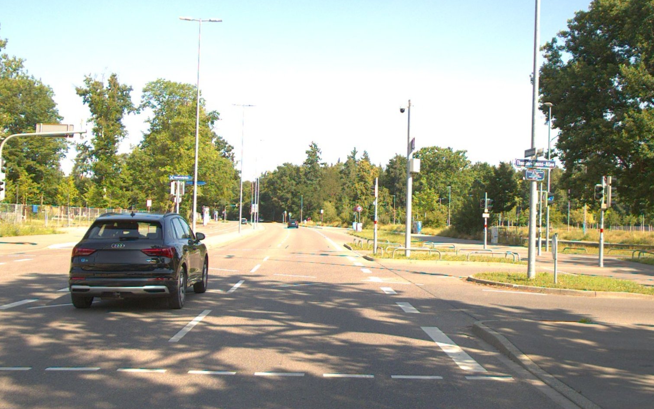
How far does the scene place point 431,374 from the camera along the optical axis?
7.05m

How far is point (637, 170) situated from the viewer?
4852 centimetres

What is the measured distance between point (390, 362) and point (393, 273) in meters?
12.7

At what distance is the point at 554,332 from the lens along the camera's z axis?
9213 mm

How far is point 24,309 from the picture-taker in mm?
11530

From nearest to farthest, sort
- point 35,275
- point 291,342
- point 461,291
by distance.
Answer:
point 291,342 → point 461,291 → point 35,275

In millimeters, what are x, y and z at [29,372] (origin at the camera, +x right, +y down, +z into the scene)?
(-2862, 1541, 6747)

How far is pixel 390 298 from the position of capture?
13862mm

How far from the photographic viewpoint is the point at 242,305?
12203 millimetres

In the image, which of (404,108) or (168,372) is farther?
(404,108)

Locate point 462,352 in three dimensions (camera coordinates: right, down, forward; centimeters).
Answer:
(161, 167, 828)

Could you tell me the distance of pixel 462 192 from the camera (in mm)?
63570

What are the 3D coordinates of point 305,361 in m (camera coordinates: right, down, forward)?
(-0.24, 1.65, 7.73)

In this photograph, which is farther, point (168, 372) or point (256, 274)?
point (256, 274)

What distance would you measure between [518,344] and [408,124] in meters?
20.5

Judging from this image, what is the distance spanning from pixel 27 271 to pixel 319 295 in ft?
34.9

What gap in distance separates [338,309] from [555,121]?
1608 inches

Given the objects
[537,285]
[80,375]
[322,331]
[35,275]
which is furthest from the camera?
[35,275]

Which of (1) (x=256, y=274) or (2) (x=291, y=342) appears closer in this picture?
(2) (x=291, y=342)

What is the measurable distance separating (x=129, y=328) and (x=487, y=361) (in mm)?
4854

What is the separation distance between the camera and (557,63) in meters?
51.5

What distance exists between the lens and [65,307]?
36.2 feet

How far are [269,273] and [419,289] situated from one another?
215 inches
